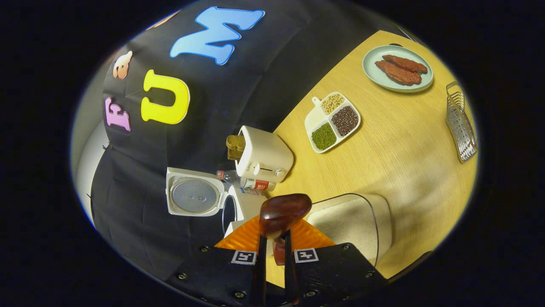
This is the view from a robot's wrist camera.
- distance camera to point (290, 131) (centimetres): 48.4
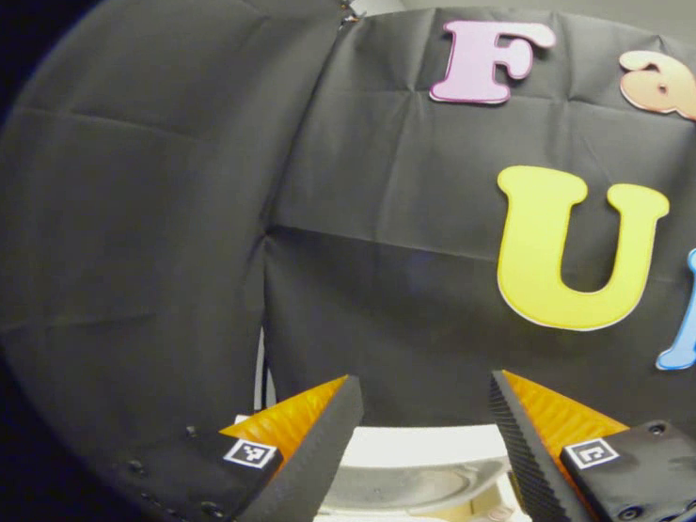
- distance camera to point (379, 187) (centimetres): 63.5
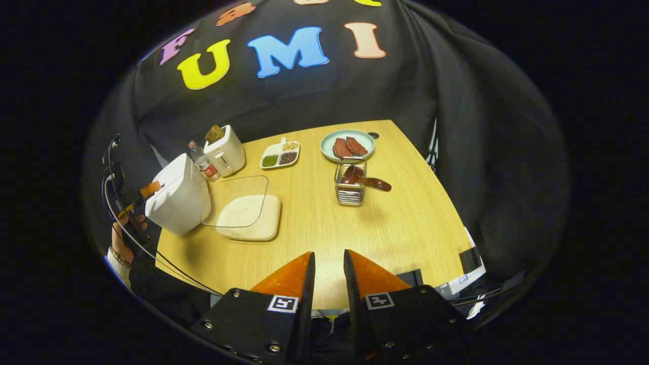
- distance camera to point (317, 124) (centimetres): 78.3
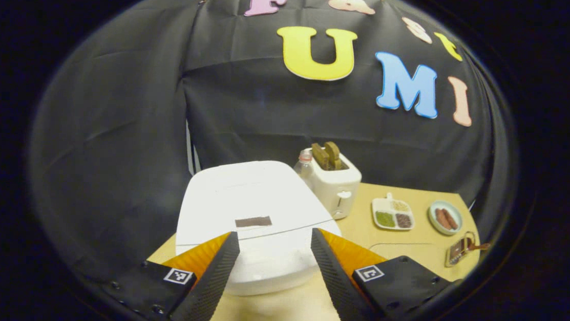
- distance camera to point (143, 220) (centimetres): 49.9
